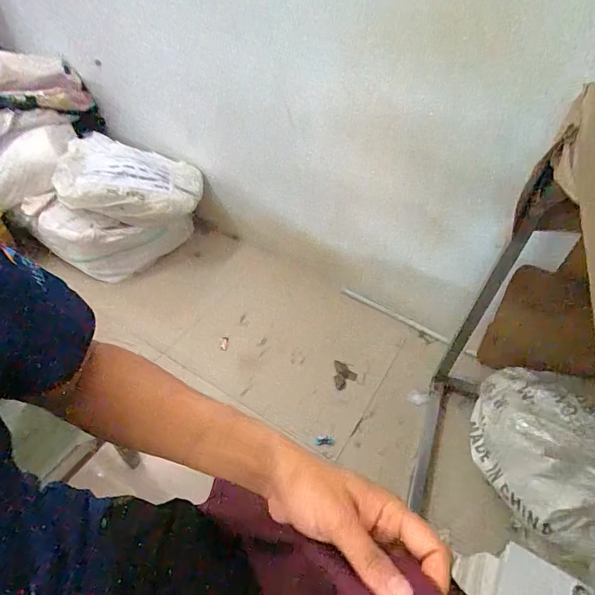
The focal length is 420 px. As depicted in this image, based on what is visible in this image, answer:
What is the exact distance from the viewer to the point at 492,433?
1.002m

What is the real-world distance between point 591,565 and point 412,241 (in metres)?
0.822

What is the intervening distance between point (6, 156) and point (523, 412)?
5.226ft

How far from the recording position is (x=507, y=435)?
968 mm

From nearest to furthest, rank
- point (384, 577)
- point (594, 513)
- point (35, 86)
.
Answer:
1. point (384, 577)
2. point (594, 513)
3. point (35, 86)

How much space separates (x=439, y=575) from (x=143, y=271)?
139.0 centimetres

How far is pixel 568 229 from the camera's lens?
84.4cm

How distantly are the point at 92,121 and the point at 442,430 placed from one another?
4.939 ft

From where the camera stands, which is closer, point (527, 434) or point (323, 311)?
point (527, 434)

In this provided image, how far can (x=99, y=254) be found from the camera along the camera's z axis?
1362mm

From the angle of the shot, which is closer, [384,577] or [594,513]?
[384,577]

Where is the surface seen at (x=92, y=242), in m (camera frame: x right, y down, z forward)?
(-0.664, -0.178, 1.351)

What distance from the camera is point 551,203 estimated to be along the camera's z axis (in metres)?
0.794

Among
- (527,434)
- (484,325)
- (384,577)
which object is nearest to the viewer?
(384,577)

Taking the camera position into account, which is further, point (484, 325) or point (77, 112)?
point (77, 112)

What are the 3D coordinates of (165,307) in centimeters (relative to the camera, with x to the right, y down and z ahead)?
(-46.0, 3.3, 145.3)

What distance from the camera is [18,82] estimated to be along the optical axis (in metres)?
1.347

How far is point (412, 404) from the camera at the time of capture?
1173mm

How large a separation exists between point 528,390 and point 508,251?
33.6cm

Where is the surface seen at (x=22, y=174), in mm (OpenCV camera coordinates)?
(-849, -379, 1287)

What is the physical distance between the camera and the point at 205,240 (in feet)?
5.103

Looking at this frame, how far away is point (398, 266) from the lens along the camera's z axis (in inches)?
51.43

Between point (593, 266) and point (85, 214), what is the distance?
1.393m
